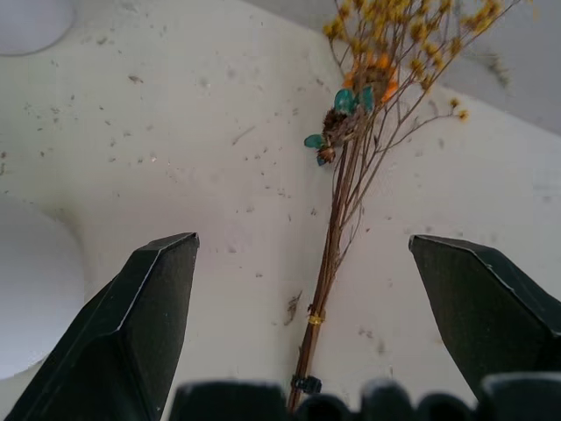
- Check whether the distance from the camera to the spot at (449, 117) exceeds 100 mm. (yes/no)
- yes
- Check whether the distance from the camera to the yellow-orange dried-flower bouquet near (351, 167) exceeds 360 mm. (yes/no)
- no
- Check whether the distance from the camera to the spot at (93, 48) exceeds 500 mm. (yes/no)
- no
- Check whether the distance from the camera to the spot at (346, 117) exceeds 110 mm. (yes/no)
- yes
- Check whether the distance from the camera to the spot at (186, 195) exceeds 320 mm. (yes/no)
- no
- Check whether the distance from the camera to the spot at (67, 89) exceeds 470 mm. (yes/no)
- no
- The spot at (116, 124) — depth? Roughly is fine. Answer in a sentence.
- The depth is 225 mm.
